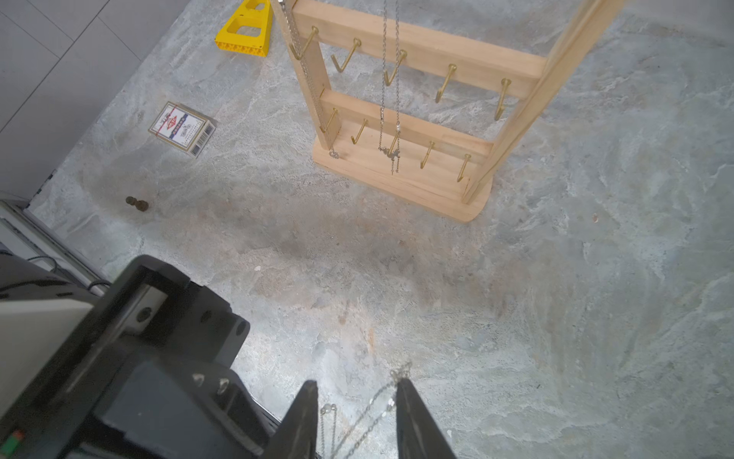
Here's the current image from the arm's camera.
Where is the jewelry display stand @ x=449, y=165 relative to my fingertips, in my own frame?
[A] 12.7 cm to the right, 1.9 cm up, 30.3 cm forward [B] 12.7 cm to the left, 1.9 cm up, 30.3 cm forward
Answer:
A
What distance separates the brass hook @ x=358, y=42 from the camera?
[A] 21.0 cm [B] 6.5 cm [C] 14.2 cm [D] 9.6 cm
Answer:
A
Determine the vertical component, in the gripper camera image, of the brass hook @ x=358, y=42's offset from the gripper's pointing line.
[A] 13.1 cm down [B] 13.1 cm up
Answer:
B
